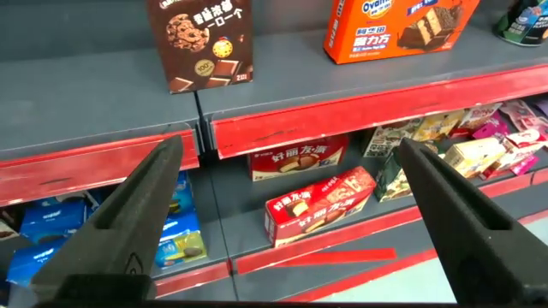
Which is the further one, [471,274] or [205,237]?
[205,237]

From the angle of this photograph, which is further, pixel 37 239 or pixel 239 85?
pixel 37 239

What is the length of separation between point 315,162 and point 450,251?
0.64 meters

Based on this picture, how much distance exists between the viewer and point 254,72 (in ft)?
1.00

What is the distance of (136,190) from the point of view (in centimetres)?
8.7

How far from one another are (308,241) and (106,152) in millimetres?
479

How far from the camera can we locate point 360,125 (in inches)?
12.06

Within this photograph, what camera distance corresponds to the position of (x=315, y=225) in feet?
1.96

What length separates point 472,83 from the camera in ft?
1.09

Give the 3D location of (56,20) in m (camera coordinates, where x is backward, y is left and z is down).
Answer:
(-0.363, 0.285, -0.176)

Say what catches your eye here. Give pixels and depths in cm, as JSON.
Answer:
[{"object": "brown box", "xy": [201, 43], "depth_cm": 24.2}, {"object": "orange box", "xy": [398, 25], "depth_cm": 30.7}]

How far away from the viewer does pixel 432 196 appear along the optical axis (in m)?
0.10

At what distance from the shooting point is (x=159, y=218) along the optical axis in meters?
0.10

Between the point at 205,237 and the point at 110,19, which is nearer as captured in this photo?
the point at 110,19

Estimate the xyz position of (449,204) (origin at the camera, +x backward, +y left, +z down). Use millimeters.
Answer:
(-87, -55, 16)

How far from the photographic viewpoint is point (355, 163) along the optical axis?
2.475ft

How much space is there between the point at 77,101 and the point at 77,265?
0.859ft

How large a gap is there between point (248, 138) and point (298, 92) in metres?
0.07
